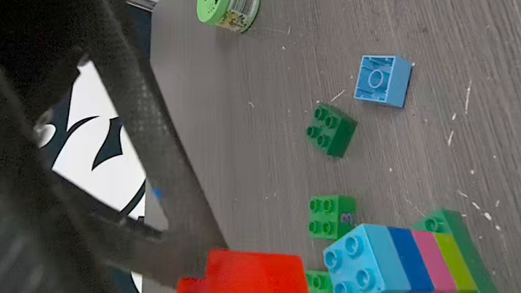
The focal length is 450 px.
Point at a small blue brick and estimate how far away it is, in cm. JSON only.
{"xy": [385, 72], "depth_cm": 33.2}
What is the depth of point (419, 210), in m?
0.30
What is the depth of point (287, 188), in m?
0.42
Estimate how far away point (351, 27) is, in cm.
39.2
